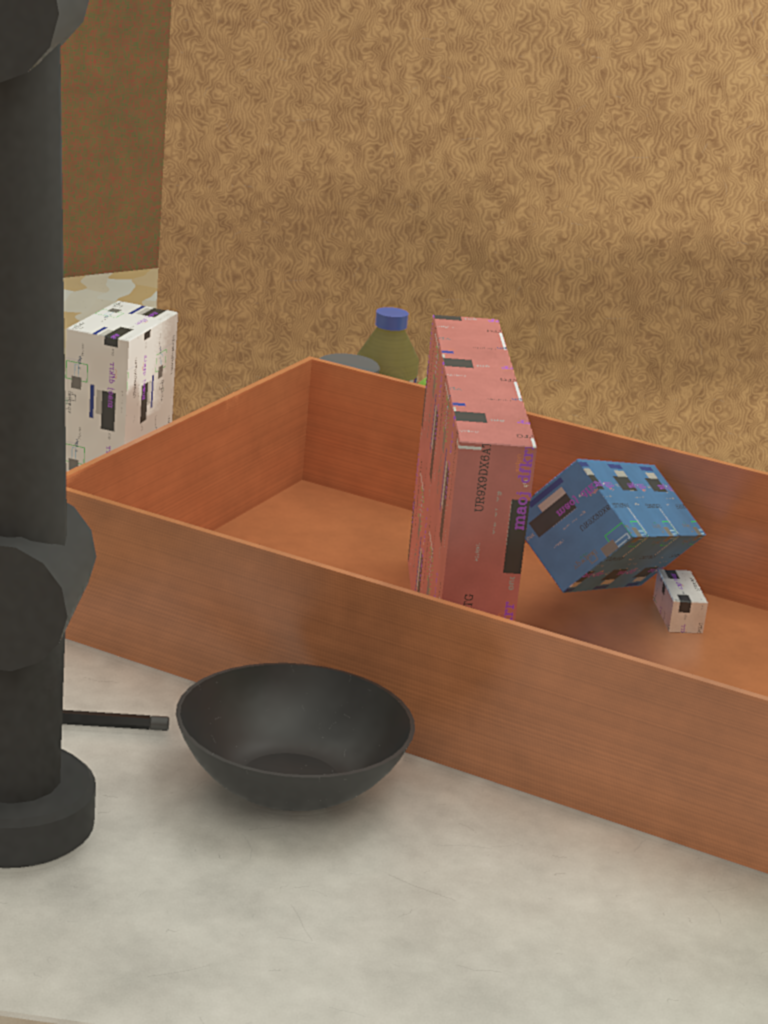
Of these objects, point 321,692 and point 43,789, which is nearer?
point 43,789

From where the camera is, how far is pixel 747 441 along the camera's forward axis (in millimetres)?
2175

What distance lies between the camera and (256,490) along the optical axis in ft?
5.957

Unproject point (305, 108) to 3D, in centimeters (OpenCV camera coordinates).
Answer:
(-8.0, -41.1, 209.4)

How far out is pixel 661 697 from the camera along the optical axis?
1.330 m

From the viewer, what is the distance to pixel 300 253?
7.058ft

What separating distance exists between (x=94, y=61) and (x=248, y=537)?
2888mm

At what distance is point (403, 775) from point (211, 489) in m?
0.417

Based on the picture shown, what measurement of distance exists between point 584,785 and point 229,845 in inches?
9.61

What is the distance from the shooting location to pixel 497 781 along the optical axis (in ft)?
4.625

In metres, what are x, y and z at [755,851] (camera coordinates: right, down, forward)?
(0.241, 0.220, 1.332)

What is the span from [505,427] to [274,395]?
421mm

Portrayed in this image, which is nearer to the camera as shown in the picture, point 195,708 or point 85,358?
point 195,708

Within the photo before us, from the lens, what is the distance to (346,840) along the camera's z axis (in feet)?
4.357

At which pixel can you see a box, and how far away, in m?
(680, 601), 1.646 m

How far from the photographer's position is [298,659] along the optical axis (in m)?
1.458

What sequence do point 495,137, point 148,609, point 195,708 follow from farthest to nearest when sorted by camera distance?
point 495,137 > point 148,609 > point 195,708

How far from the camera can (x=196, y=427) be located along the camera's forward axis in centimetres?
169.2
